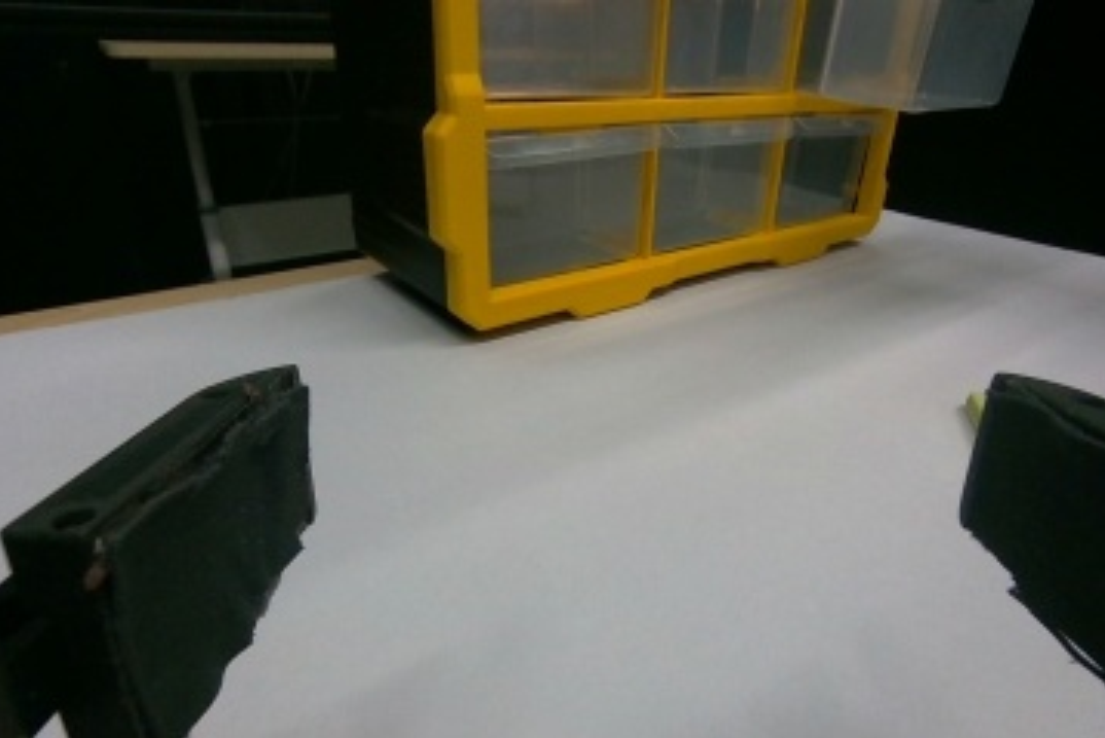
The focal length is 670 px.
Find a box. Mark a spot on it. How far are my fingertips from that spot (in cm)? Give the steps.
Where the fingertips would meet: pixel (631, 415), depth ≈ 11.4 cm
Box: pixel (909, 54), depth ≈ 39.1 cm
Forward = object depth - fingertip depth = 39.1 - 11.4 = 27.7 cm
Right of the fingertips ≈ 18.7 cm
Down from the fingertips ≈ -19.4 cm
Total distance = sqrt(forward^2 + right^2 + down^2) = sqrt(27.7^2 + 18.7^2 + (-19.4)^2) = 38.6 cm
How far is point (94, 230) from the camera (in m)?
1.38
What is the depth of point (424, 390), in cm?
31.3
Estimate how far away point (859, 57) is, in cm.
41.2
